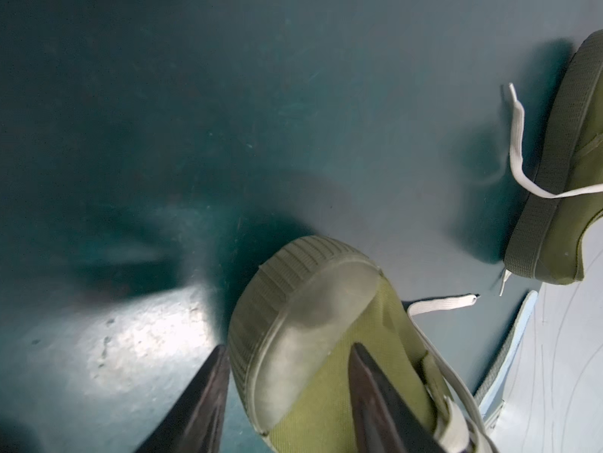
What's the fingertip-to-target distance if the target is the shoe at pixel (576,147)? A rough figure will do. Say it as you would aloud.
thirty-five centimetres
